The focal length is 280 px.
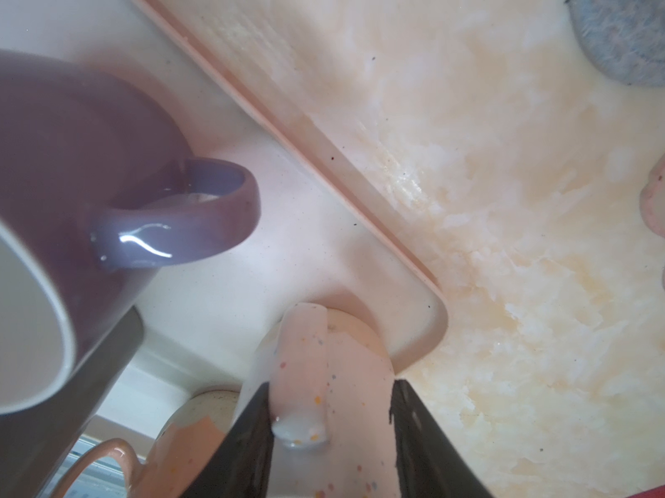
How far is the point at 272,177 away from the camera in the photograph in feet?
0.45

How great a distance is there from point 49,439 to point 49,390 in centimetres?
7.7

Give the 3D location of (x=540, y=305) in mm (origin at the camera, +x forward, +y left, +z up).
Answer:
(181, -134, -34)

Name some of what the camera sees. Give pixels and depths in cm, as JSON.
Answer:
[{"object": "lavender cup", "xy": [17, 150], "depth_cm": 5.9}]

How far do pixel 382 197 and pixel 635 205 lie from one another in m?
0.14

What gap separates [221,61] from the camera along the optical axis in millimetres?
114

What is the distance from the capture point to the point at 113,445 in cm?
17.3

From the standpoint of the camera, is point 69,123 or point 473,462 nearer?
point 69,123

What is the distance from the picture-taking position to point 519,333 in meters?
0.19

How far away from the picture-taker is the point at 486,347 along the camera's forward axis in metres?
0.20

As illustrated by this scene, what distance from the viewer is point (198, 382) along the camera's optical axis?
21.3cm

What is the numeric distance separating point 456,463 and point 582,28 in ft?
0.50

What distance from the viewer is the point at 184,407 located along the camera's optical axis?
20.5 centimetres

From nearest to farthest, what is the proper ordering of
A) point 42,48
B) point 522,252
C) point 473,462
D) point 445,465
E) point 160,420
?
point 445,465
point 42,48
point 522,252
point 160,420
point 473,462

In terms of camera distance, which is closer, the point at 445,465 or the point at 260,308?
the point at 445,465

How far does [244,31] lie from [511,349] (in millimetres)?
239

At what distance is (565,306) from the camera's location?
0.18m

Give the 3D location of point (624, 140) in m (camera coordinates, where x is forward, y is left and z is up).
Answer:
(0.130, -0.139, 0.049)
